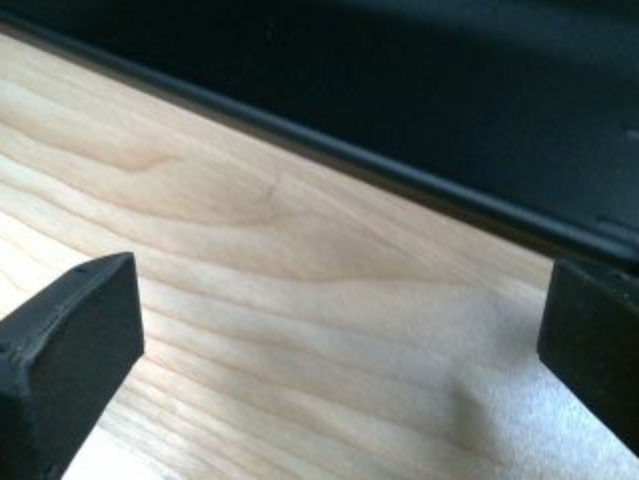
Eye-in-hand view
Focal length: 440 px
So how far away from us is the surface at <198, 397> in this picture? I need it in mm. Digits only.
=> 149
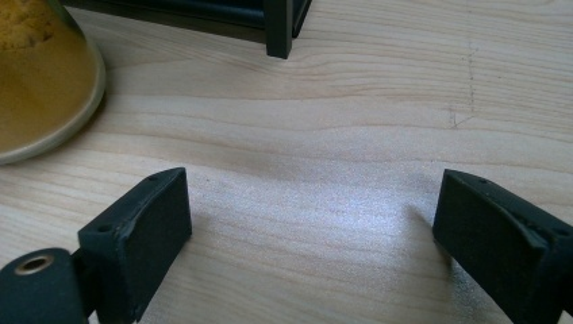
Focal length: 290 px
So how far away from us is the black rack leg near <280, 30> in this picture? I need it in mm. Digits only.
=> 160
